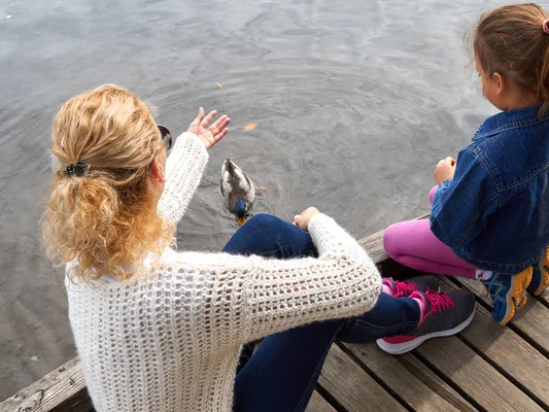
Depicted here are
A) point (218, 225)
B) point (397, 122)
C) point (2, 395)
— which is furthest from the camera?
point (397, 122)

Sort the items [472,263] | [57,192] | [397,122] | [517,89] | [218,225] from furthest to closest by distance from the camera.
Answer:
[397,122] > [218,225] > [472,263] > [517,89] > [57,192]

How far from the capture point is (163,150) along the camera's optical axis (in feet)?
5.22

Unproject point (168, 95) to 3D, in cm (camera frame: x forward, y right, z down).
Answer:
(492, -83, -86)

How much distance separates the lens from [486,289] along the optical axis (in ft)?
8.24

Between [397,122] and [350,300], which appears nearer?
[350,300]

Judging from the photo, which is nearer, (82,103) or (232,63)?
(82,103)

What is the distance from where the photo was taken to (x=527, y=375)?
2.26 meters

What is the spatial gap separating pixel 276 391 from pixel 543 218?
1.02 metres

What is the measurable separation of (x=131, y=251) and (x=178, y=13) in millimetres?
4777

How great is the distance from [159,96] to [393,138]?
6.03 ft

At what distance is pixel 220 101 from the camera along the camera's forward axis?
485 centimetres

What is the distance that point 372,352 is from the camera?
7.75 ft

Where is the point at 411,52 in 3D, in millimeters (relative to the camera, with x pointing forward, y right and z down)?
(5301, 1161, -1305)

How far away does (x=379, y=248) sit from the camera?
102 inches

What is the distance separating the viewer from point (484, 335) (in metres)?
2.39

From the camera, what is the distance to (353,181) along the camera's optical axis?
4.26m

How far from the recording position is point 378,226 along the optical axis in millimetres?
4009

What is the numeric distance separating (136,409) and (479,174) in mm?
1185

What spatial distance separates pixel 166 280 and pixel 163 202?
673 millimetres

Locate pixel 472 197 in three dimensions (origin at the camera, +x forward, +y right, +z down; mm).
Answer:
(1928, 611, -27)

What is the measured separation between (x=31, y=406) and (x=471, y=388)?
151cm

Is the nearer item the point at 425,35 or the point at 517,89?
the point at 517,89
